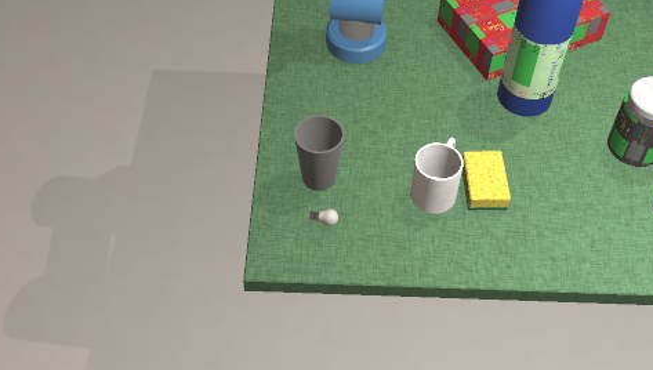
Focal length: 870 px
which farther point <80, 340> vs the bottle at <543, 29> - point <80, 340>
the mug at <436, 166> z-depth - 4.2 ft
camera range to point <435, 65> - 4.7 ft
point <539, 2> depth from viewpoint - 3.9 ft
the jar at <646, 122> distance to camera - 4.1 ft
